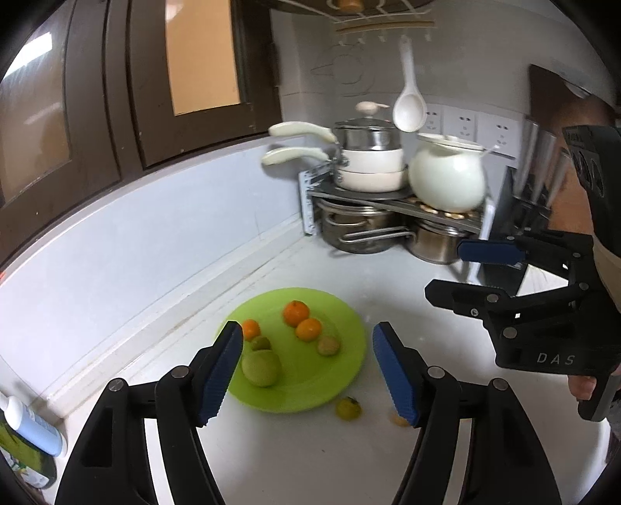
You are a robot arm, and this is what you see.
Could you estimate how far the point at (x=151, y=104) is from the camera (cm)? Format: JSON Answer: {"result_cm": 27.6}
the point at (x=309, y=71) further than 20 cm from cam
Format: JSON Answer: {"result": true}
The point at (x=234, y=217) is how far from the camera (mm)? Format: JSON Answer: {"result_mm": 435}
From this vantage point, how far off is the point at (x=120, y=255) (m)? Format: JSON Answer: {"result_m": 0.276}
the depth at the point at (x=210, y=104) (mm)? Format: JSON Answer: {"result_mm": 378}
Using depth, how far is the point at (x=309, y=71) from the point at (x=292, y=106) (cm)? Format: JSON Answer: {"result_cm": 10.1}
